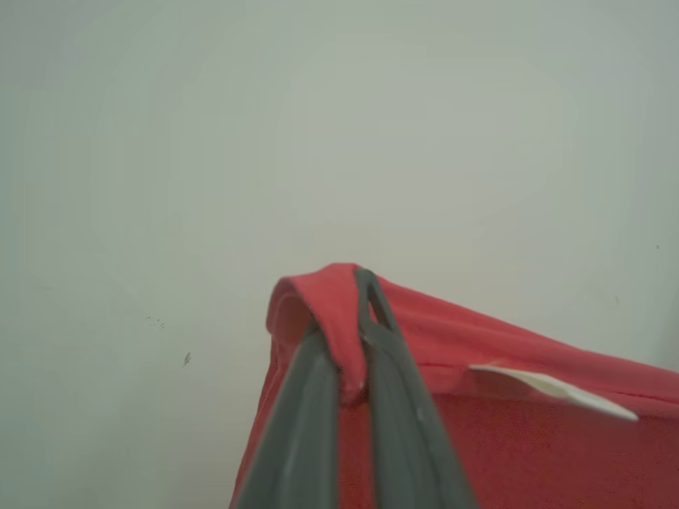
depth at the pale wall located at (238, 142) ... 0.396 m
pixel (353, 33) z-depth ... 0.434 m
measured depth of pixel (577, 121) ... 0.442 m
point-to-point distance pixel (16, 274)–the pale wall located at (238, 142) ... 0.244 m
